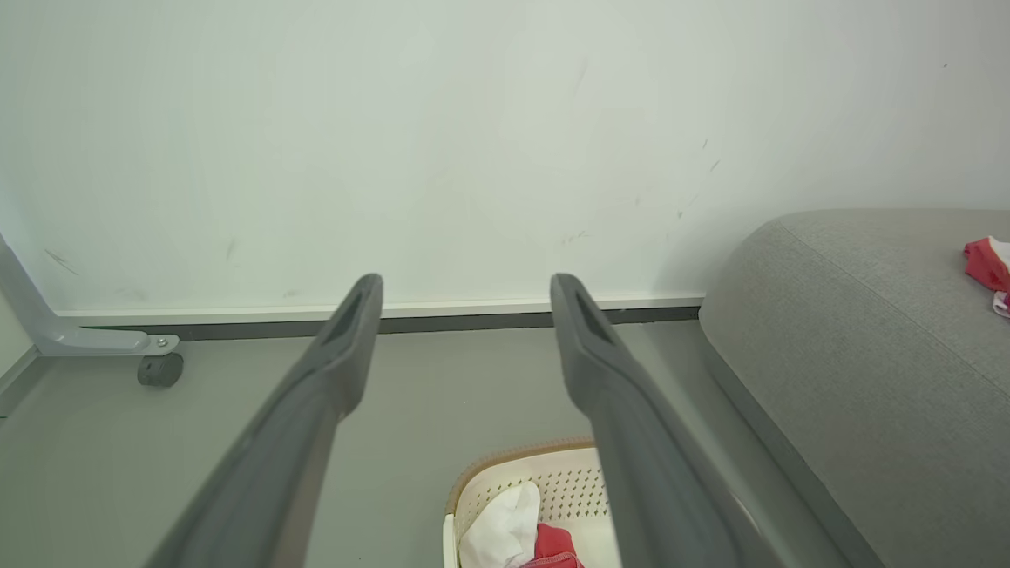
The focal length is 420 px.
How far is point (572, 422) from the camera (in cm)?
66.3
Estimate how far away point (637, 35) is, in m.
0.557
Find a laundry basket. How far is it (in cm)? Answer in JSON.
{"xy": [557, 464], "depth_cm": 48.5}
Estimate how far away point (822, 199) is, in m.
0.751
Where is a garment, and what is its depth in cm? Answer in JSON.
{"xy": [499, 538], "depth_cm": 44.4}
